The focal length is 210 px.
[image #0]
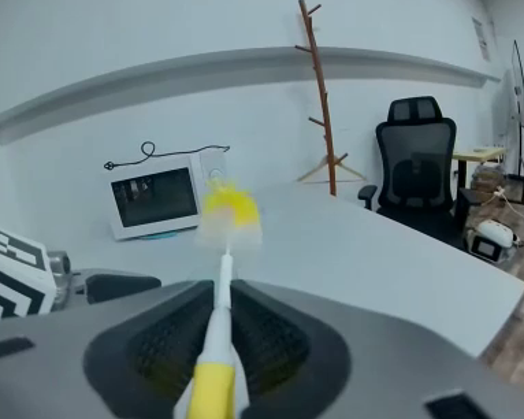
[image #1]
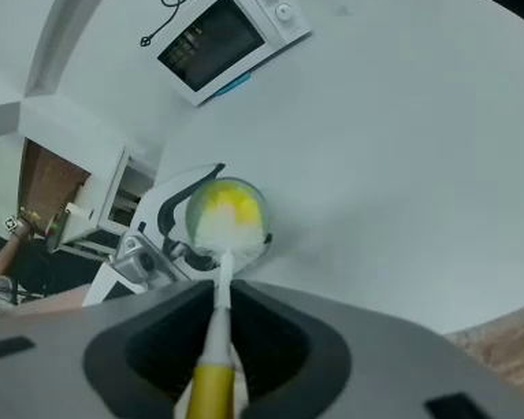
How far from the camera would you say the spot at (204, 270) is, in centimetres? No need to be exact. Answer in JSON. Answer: {"estimate_cm": 20}
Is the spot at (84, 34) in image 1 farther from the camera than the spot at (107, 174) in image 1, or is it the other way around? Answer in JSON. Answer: {"estimate": "spot at (107, 174) in image 1"}
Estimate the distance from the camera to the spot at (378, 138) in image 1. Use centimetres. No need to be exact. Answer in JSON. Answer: {"estimate_cm": 28}
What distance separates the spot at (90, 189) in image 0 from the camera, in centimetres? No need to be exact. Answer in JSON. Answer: {"estimate_cm": 89}
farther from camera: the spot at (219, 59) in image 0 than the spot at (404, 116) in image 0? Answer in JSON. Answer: {"estimate": false}
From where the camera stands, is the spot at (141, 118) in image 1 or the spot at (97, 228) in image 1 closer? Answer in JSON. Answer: {"estimate": "spot at (97, 228) in image 1"}
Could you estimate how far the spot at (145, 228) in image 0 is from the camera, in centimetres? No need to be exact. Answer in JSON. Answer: {"estimate_cm": 61}
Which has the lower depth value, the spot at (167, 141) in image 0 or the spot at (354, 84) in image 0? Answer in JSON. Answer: {"estimate": "spot at (167, 141) in image 0"}
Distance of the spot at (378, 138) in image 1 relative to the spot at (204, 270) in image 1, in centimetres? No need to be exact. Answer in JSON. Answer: {"estimate_cm": 29}
